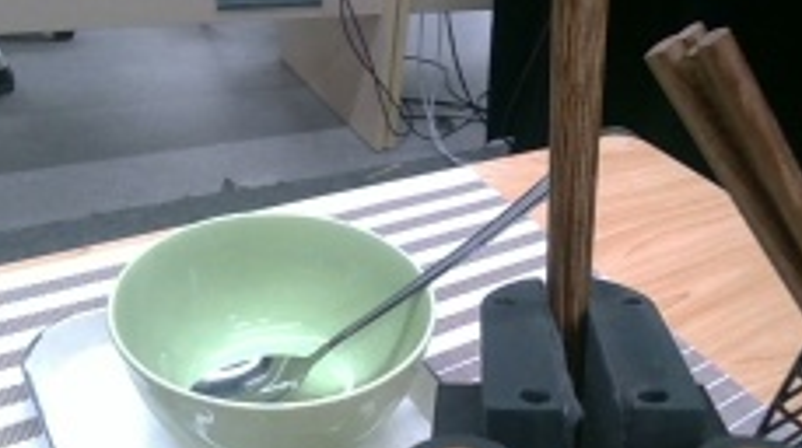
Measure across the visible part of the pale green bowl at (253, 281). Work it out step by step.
Actual size ≈ 12.0 cm
Edges: (149, 401), (408, 262)
Apparent size = √((408 − 149)² + (401 − 262)²) = 294 px
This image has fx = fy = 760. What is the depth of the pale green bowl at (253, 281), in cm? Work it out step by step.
Distance from the camera = focal length × actual size ÷ apparent size = 760 × 12.0 ÷ 294 = 31.0 cm
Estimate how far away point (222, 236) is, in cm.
32.7
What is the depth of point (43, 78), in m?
1.75
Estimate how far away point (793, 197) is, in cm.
18.7
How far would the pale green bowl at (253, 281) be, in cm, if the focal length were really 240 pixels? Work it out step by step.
Distance from the camera = focal length × actual size ÷ apparent size = 240 × 12.0 ÷ 294 = 9.8 cm
